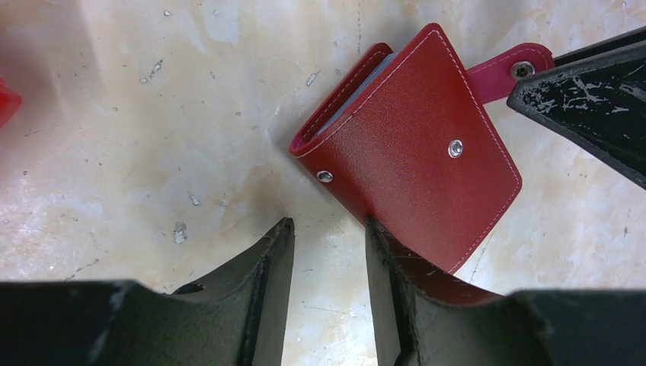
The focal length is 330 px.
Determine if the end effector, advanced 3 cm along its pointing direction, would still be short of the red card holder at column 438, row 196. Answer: no
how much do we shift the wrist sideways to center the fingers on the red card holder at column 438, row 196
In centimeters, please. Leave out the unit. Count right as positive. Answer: 5.2
